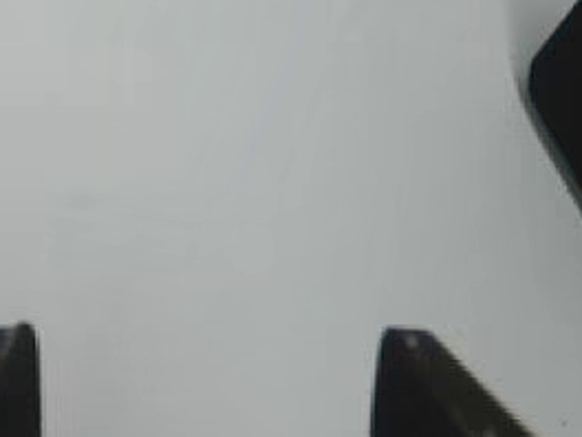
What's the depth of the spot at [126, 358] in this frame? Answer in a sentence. It's about 16.1 in away.
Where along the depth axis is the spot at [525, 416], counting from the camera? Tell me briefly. 16.6 in.
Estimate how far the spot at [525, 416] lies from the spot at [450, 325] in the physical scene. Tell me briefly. About 1.7 in, straight-line.
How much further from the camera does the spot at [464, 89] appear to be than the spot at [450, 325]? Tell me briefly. Looks like 3.5 in.
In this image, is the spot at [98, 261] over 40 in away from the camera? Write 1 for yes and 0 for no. 0
